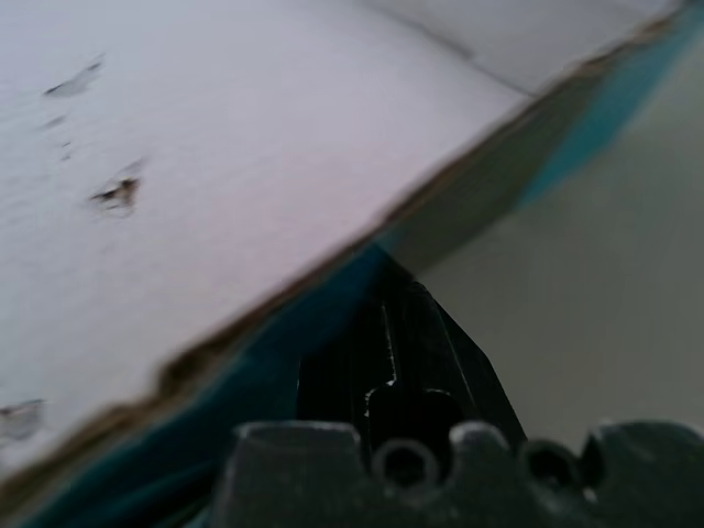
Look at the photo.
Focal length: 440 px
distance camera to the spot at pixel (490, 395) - 6.3 centimetres
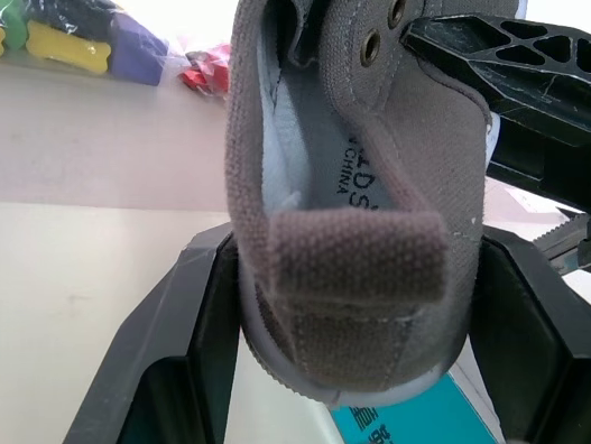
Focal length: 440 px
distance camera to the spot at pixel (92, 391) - 6.2 centimetres
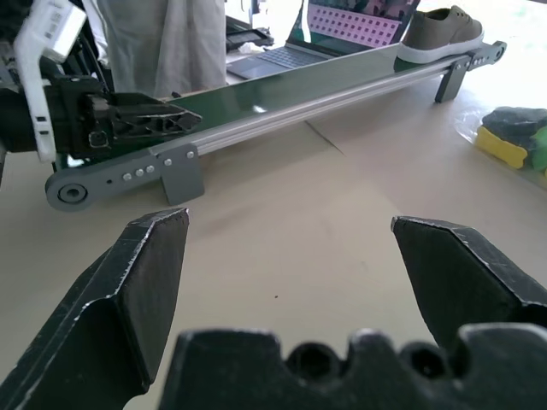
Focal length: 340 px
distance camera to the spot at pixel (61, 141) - 25.2 centimetres
